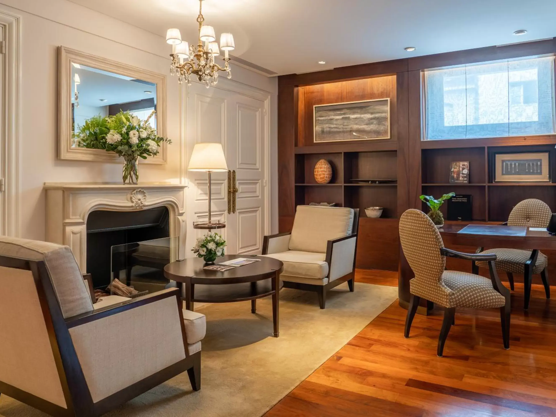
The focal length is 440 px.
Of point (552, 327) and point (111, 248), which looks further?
point (111, 248)

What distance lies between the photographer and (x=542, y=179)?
496 centimetres

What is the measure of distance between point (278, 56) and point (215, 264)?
303cm

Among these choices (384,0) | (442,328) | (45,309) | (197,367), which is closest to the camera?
(45,309)

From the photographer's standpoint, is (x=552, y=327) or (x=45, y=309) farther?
(x=552, y=327)

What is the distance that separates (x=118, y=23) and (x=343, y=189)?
11.2 ft

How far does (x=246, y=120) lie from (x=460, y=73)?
2746mm

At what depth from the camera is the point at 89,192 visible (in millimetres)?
3631

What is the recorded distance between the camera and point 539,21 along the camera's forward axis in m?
4.22

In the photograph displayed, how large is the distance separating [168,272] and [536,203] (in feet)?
11.8

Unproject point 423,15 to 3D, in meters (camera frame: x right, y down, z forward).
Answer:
(1.35, -1.79, 4.05)

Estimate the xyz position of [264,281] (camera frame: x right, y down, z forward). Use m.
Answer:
(-0.11, 0.59, 3.61)

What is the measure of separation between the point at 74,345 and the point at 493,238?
9.23 ft

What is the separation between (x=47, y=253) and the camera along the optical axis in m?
1.71

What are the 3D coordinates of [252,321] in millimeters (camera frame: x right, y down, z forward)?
(-207, 920, 3593)

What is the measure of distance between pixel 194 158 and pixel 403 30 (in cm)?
250

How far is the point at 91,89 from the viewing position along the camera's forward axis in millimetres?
3911

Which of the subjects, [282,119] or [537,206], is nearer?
[537,206]

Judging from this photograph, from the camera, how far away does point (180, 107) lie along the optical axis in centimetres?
483

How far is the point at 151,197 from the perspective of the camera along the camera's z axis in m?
4.22

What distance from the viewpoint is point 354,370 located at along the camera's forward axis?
2.63m

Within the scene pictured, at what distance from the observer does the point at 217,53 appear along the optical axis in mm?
3577

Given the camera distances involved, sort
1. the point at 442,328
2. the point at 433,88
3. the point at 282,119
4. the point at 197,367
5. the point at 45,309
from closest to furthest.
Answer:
1. the point at 45,309
2. the point at 197,367
3. the point at 442,328
4. the point at 433,88
5. the point at 282,119
